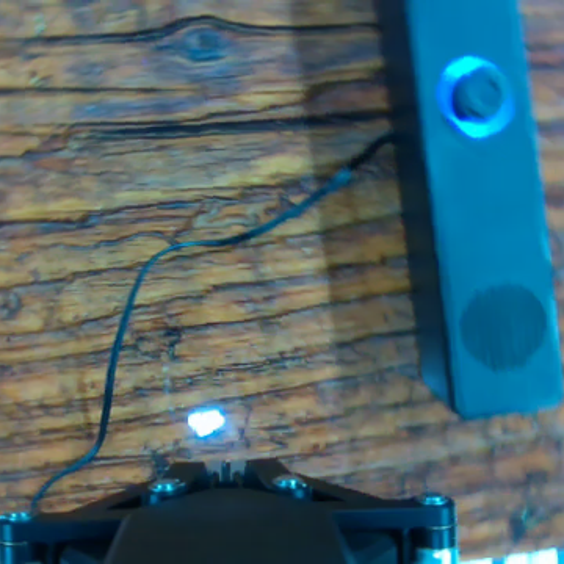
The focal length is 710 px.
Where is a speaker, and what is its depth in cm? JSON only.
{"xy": [453, 47], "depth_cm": 35.5}
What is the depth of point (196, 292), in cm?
41.3
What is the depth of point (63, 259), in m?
0.409
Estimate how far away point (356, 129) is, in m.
0.411
